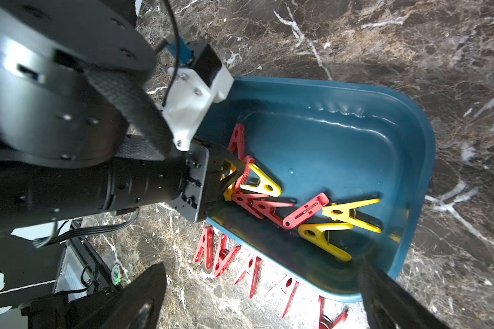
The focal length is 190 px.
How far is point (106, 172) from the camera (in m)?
0.126
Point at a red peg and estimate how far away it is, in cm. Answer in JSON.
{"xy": [206, 239], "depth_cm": 29.4}
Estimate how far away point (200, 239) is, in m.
0.300
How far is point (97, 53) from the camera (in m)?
0.077
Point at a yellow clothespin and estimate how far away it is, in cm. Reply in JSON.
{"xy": [312, 232], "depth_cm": 22.1}
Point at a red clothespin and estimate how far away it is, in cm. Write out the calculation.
Position in the image: (318, 202)
Endpoints: (284, 226), (326, 197)
Size in the image = √((326 - 284)² + (226 - 197)²) = 51 px
Physical size ≈ 5.7 cm
Depth = focal length × physical size / size in the image = 190 × 5.7 / 51 = 21.2 cm
